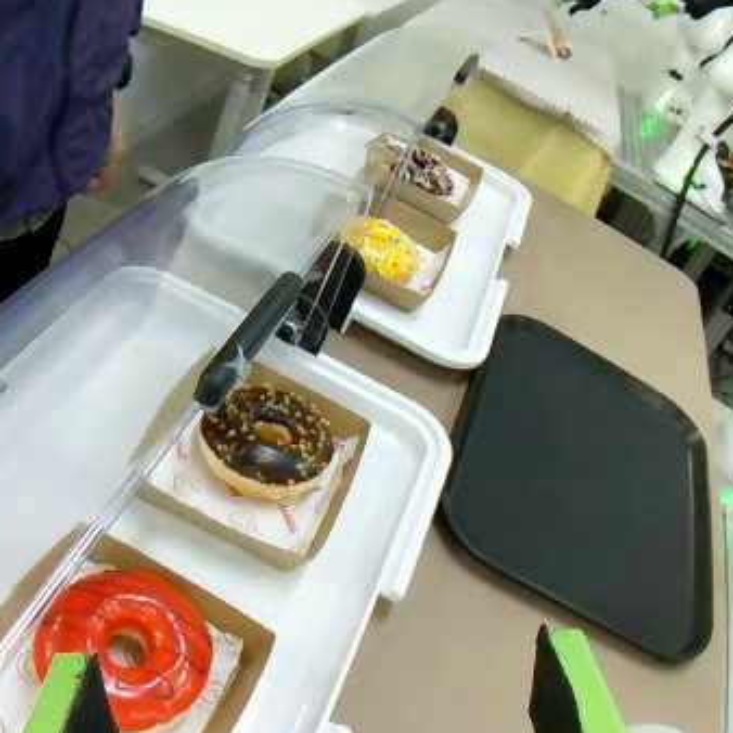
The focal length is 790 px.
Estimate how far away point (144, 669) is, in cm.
38.7
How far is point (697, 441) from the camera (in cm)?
73.5
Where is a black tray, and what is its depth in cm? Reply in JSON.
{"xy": [575, 495], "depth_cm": 62.9}
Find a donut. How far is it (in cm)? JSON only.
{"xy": [133, 610], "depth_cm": 40.1}
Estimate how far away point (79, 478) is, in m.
0.496
